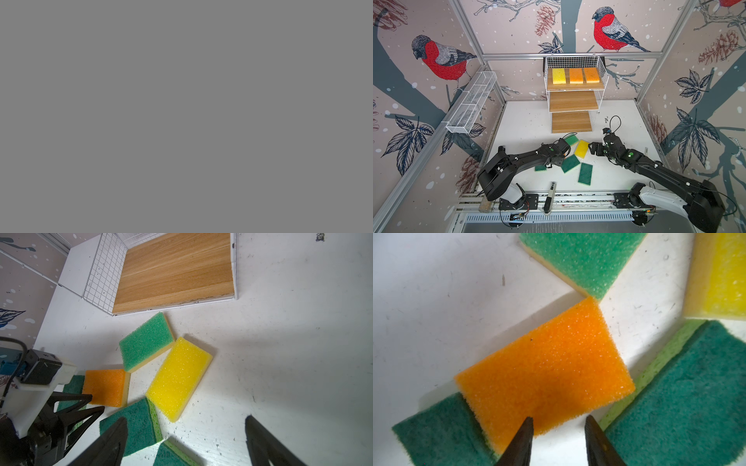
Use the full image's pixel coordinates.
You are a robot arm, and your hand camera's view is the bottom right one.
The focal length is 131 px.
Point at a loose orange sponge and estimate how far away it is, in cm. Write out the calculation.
Position in the image: (544, 366)
Endpoints: (475, 416), (614, 343)
Apparent size = √((614 − 475)² + (416 − 343)²) = 157 px
Actual size ≈ 11.5 cm
Depth = focal length × actual size ÷ apparent size = 131 × 11.5 ÷ 157 = 9.6 cm
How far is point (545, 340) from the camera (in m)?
0.09
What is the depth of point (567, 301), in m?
0.10
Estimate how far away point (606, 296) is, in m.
0.10
